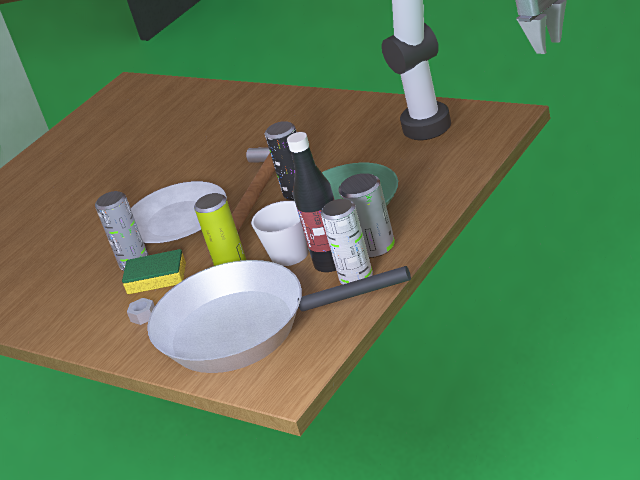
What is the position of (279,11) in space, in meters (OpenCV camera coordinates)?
(-0.153, -0.861, 4.675)

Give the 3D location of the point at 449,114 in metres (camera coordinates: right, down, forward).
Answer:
(0.233, -0.226, 2.235)

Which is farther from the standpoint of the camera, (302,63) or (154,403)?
(302,63)

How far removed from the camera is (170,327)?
1910mm

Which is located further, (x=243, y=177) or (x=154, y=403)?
(x=154, y=403)

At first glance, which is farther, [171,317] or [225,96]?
[225,96]

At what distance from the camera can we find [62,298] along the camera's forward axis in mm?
2076

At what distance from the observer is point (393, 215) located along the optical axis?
2046 mm

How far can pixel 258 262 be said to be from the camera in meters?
1.946

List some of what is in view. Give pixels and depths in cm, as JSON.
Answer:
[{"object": "sponge", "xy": [154, 271], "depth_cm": 202.3}]

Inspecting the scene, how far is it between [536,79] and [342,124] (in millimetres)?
1572

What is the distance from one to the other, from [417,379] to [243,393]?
3.475 ft

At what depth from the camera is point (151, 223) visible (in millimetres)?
2203

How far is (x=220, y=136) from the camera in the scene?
7.953ft

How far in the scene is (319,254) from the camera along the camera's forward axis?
1939 mm

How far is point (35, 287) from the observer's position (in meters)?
2.125

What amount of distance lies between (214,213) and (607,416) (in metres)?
1.036

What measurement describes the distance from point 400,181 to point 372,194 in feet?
0.792
